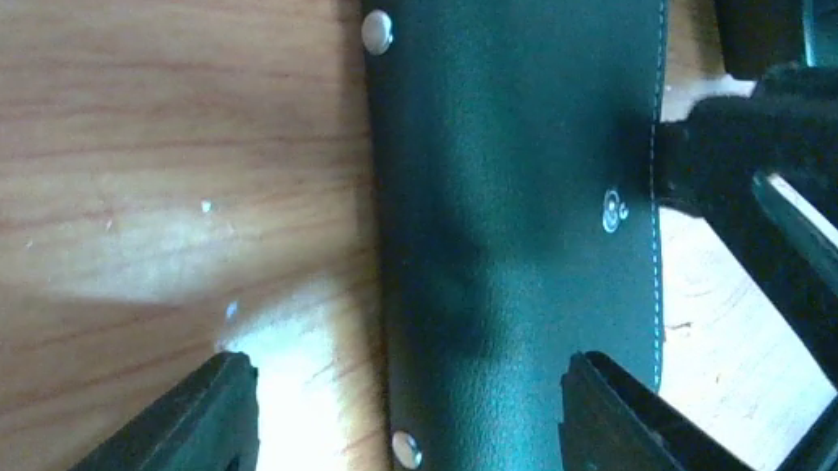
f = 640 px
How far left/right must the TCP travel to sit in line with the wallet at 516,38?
Just about 1.8 cm right.
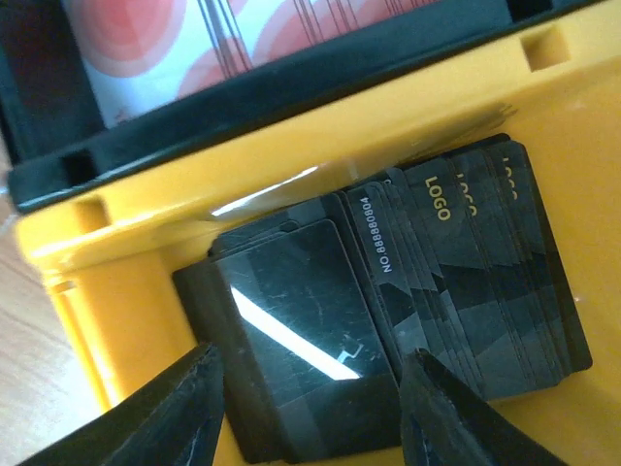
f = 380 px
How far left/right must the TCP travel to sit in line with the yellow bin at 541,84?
Just about 4.0 cm right.
